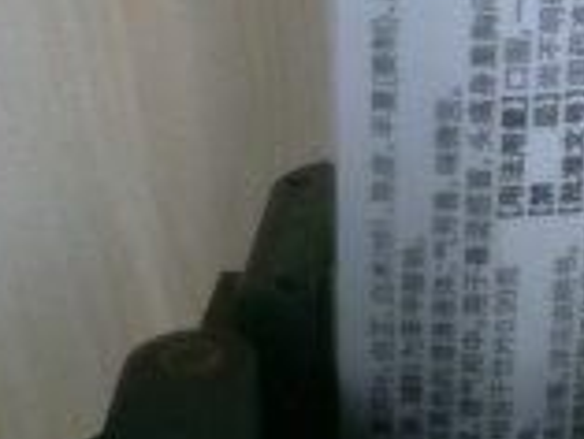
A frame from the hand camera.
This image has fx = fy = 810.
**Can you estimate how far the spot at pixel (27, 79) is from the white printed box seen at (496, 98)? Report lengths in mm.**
It comes to 123 millimeters.

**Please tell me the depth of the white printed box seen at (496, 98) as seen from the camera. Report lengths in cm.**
It's 6.2 centimeters away.

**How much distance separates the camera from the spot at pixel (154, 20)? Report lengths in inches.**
I'd say 6.2 inches.

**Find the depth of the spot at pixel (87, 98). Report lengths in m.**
Roughly 0.164 meters from the viewpoint.

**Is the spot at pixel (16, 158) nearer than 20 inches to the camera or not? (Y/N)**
Y

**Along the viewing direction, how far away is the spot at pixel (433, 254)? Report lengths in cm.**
6.7 centimeters.

